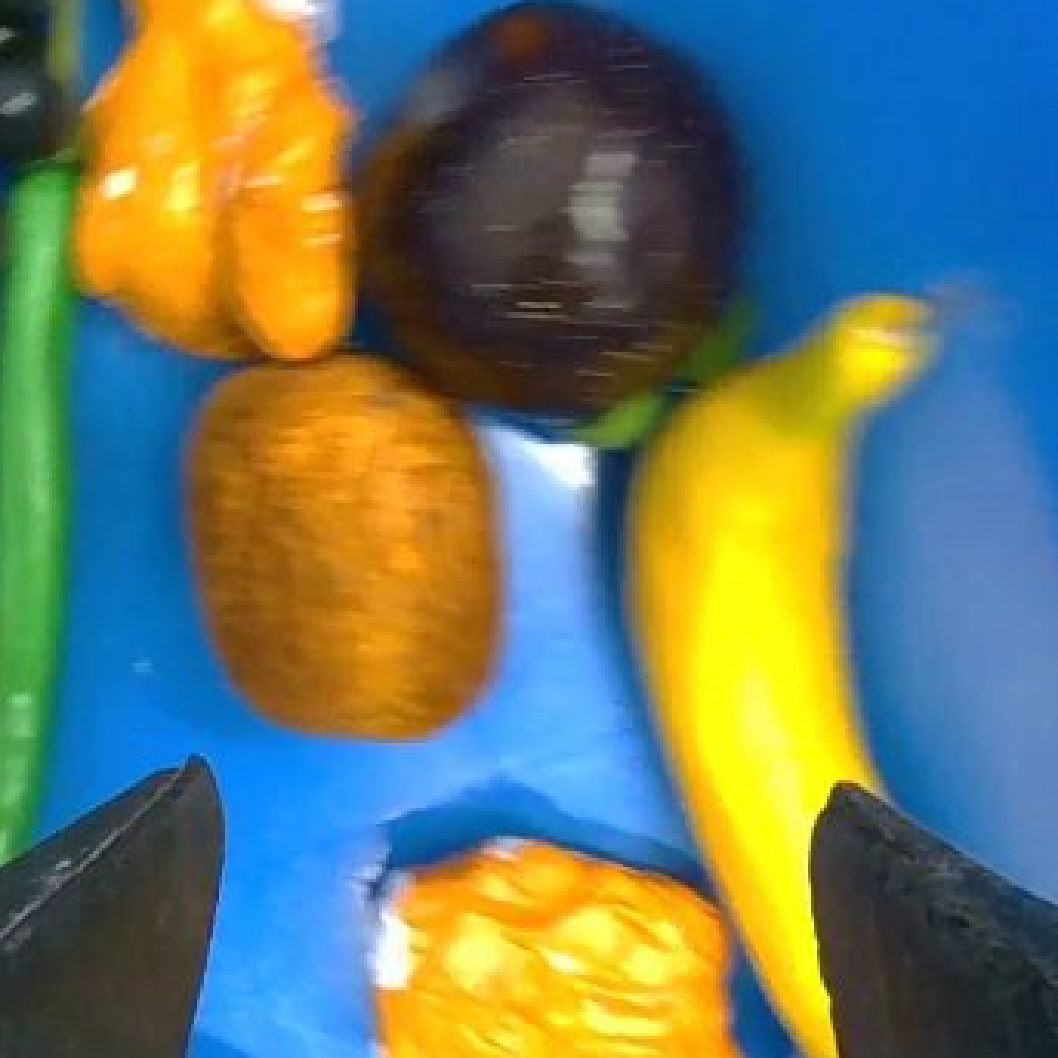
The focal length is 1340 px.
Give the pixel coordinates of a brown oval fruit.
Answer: (340, 544)
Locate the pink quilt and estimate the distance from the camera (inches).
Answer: no pink quilt in this image
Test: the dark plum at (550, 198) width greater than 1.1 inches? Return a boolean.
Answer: true
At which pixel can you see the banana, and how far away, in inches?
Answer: (754, 664), 8.8 inches
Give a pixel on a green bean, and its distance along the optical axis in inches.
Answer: (20, 507), 8.9 inches
